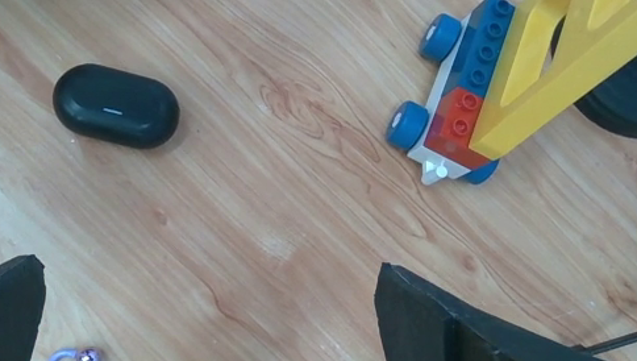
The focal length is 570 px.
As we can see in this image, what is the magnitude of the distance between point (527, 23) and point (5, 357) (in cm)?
29.7

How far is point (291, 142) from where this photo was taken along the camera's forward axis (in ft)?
1.094

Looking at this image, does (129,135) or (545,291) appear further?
(545,291)

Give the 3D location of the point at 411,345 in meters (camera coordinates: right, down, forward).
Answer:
(0.019, 0.034, 0.120)

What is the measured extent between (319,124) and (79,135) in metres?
0.138

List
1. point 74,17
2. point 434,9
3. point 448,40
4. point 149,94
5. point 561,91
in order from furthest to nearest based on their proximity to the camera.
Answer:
point 434,9
point 448,40
point 74,17
point 149,94
point 561,91

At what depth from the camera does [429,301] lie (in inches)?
4.39

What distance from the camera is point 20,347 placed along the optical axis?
0.122 meters

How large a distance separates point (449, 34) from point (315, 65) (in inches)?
3.21

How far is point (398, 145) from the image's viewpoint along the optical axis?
342 mm

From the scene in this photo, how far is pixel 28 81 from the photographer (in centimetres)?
29.4

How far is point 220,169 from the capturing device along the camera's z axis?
31.6cm

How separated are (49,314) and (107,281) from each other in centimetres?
3.3

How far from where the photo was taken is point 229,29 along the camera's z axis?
1.113 ft

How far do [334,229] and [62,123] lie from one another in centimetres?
16.1

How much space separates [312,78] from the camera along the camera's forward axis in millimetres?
348

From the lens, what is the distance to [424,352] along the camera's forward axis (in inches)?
4.41

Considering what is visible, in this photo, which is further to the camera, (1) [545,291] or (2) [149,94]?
(1) [545,291]

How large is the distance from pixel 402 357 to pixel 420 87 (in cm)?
26.5

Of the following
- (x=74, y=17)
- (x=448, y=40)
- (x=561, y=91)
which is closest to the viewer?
(x=561, y=91)

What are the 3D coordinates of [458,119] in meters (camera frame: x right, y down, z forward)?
(0.072, -0.032, 0.313)

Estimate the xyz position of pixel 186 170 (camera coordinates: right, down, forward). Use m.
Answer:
(-0.074, -0.006, 0.309)

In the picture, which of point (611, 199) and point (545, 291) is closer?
point (545, 291)
